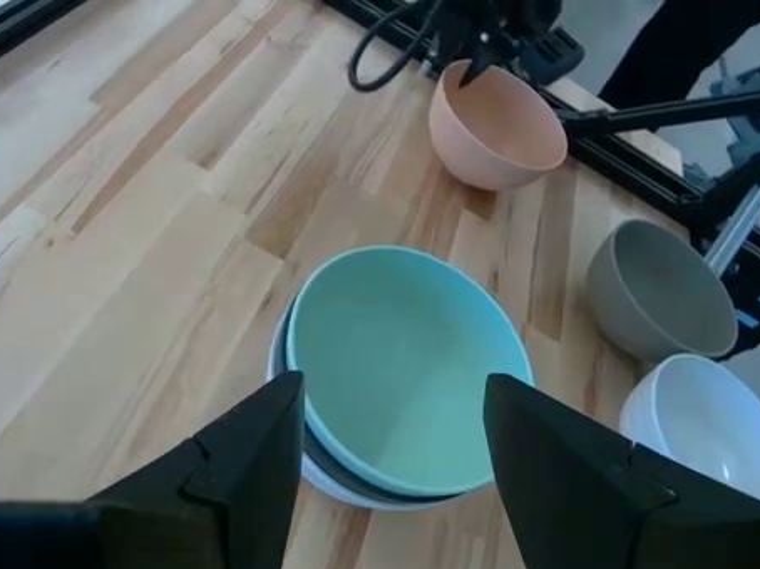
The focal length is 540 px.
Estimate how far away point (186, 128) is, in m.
0.471
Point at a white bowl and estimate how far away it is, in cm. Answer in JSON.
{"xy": [695, 415], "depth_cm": 48.8}
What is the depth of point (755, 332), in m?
0.821
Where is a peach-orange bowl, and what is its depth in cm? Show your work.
Position in the image: (506, 111)
Edge pixels: (440, 79), (537, 176)
Span in pixels = √((537 - 440)² + (176 - 79)²) = 137 px
Physical span ≈ 13.9 cm
Distance = focal length · physical span / span in pixels = 540 · 13.9 / 137 = 54.8 cm
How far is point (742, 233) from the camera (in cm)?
68.6
